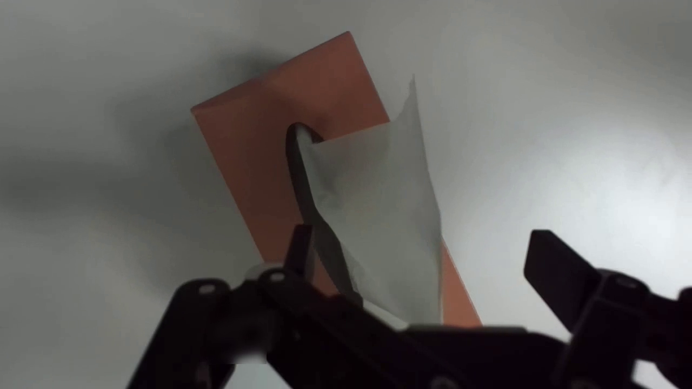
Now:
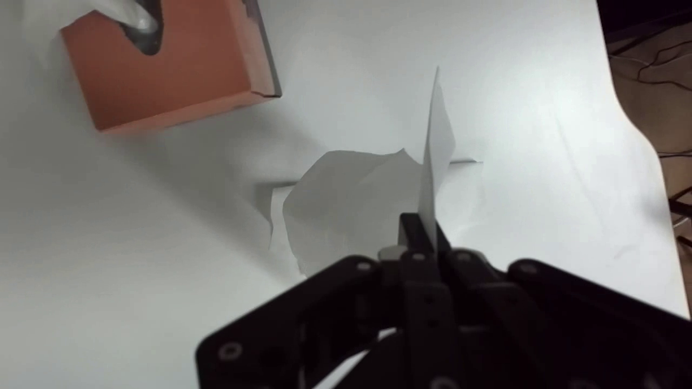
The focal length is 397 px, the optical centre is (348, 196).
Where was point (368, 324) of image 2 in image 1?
on the gripper
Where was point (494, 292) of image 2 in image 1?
on the gripper
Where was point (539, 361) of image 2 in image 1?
on the gripper
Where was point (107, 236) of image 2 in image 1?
out of view
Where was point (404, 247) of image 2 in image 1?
on the gripper
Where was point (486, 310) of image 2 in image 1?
on the gripper
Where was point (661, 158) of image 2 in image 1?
out of view
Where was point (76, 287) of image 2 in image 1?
out of view
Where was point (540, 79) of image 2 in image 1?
out of view
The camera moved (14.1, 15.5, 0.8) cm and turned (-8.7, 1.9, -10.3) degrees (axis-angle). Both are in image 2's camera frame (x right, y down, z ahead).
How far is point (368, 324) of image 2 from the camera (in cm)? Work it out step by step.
Same point in image 1: it moves with the camera, so can't triangulate
Depth: about 12.4 cm
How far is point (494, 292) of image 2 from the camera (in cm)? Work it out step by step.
Same point in image 1: it moves with the camera, so can't triangulate
Depth: about 10.1 cm
